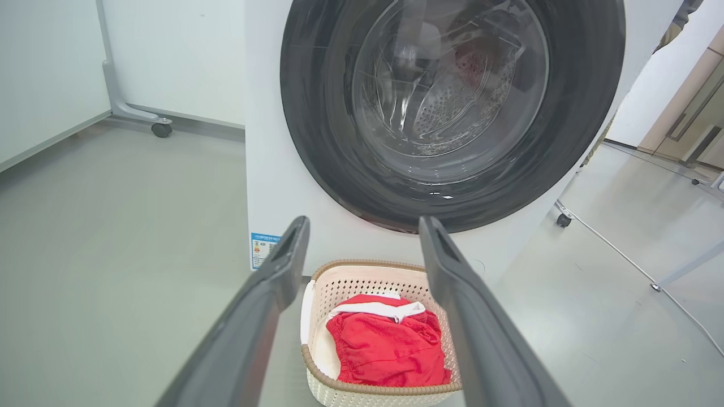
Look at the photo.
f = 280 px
What depth would a depth sensor at the camera report for the point at column 621, row 351? Answer in a sentence.

Its depth is about 73.7 cm.

please estimate depth for the point at column 266, row 70
Answer in a sentence.

It's 40.6 cm away.

how far the point at column 107, row 333 from the point at column 555, row 281
Tell me briefly.

Around 120.9 cm, point to point.

I'd like the distance from the camera to the point at column 107, row 333. Answer in a sentence.

It's roughly 49.8 cm from the lens.

What distance is the point at column 68, row 211 from the camera at? Answer in a sentence.

The depth is 71.0 cm.

